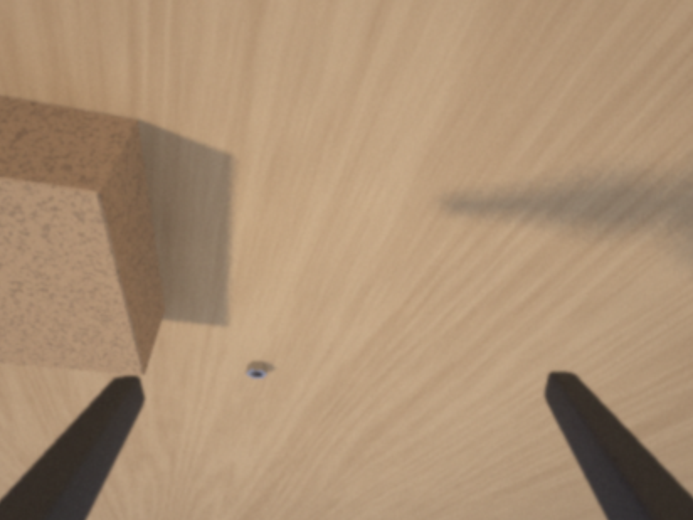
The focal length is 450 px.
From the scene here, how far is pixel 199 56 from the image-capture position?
152 mm

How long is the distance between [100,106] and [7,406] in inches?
12.82

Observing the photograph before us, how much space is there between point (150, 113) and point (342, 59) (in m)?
0.07

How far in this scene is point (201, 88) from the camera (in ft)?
0.53

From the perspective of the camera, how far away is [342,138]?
177 millimetres

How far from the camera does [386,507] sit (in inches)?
25.19

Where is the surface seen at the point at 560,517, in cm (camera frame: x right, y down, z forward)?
(32.3, 38.6, 69.6)

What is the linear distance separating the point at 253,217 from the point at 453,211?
0.304 feet

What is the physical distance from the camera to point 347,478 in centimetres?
53.3

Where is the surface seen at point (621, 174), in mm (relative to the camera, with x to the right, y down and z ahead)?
(117, -37, 192)

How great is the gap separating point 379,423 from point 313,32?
0.34 m

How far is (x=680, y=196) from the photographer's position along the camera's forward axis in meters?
0.20

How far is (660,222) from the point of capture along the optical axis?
0.21 meters

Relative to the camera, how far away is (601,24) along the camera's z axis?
0.14m
